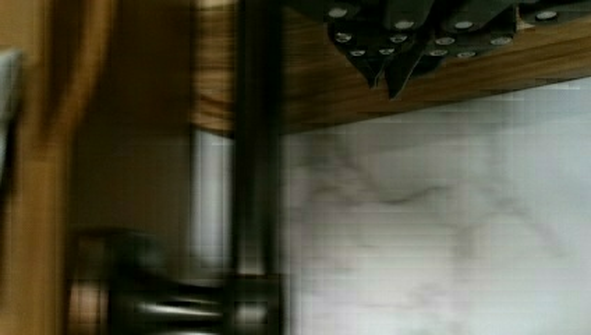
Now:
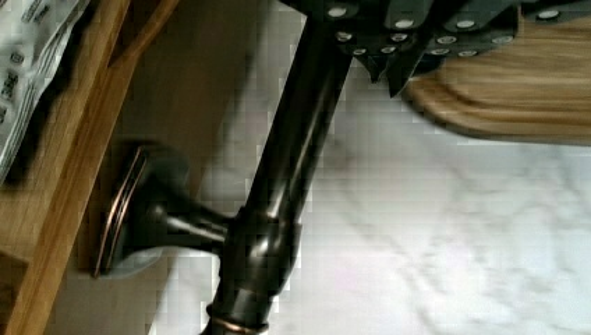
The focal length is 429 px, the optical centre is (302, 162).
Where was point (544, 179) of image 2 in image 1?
[325, 163]
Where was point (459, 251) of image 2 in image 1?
hidden
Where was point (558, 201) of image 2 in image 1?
[342, 181]
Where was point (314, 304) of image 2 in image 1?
out of view
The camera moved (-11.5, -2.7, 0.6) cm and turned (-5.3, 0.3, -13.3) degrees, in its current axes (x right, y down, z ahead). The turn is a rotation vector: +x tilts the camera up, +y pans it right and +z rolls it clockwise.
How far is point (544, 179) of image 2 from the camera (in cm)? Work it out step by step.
Match in image 1: (325, 163)
Lens distortion: small
Corrected for the turn = (325, 163) rotated by (5.3, -0.3, 13.3) degrees = (327, 129)
Parallax in x = 327 - 544 = -217 px
Pixels from centre = 327 - 302 = 25 px
Depth = (focal length * move right - pixels from centre * move ahead) / parallax = (429 * (-11.5) - 25 * 0.6) / (-217) = (-4933.5 - 15) / (-217) = -4948.5 / (-217) = 22.8 cm
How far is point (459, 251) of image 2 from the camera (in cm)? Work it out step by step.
Match in image 1: hidden, so can't triangulate
Depth by eye ~ 22.9 cm
